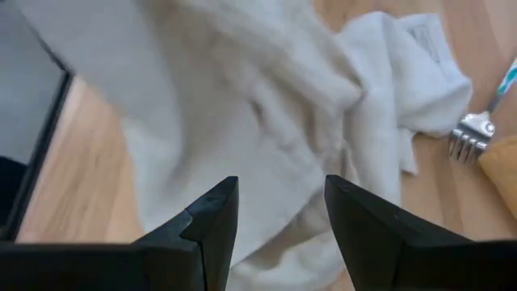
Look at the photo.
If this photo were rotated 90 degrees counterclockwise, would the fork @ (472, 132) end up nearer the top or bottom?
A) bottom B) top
B

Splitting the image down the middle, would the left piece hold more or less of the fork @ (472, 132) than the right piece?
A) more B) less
B

